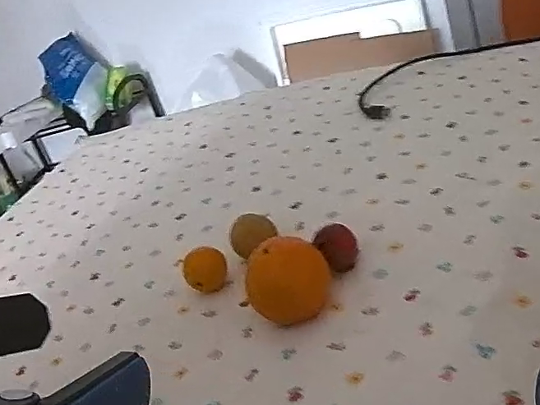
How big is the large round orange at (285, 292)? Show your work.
Real size ≈ 4.1 cm
Edge pixels: (281, 325), (294, 238)
Apparent size = √((294 − 281)² + (325 − 238)²) = 88 px
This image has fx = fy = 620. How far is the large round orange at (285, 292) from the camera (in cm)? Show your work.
Depth = focal length × real size / apparent size = 620 × 4.1 / 88 = 28.9 cm
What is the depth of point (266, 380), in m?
0.25
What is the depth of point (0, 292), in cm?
38.8
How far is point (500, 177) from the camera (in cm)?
34.2
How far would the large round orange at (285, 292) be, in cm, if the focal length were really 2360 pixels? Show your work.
Depth = focal length × real size / apparent size = 2360 × 4.1 / 88 = 110.0 cm
